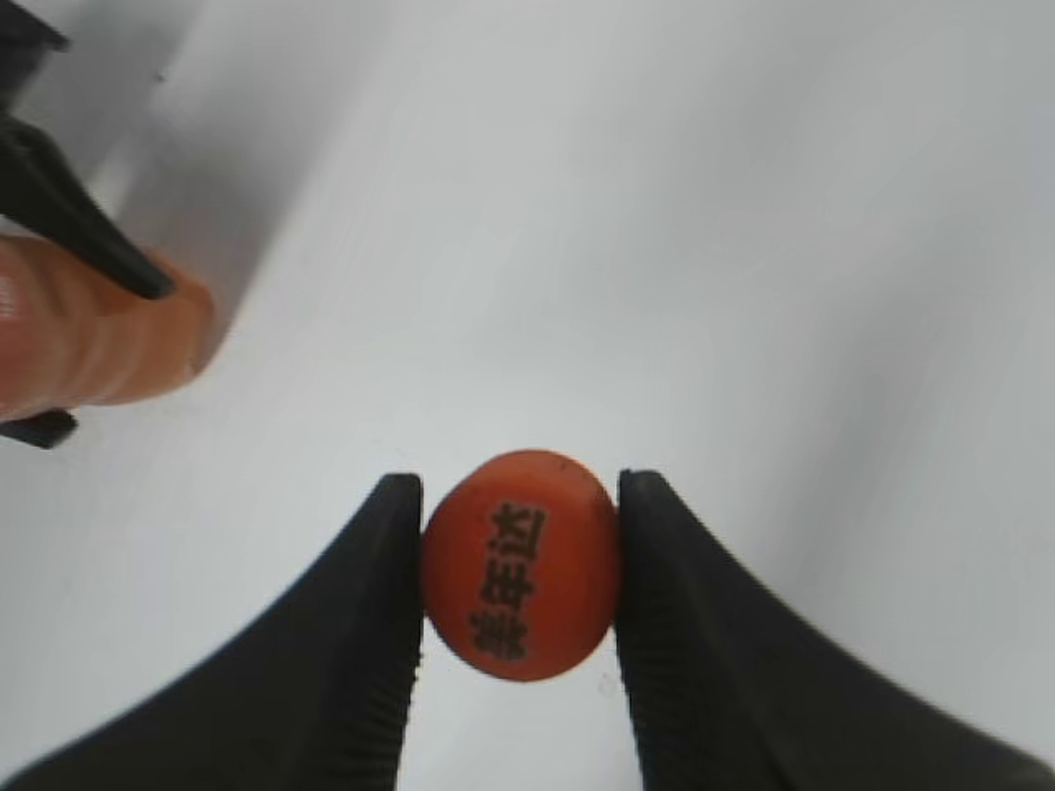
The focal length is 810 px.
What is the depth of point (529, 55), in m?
0.314
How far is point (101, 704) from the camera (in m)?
0.340
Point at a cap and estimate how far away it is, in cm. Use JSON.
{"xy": [523, 562], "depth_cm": 10.5}
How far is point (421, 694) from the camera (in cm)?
33.2
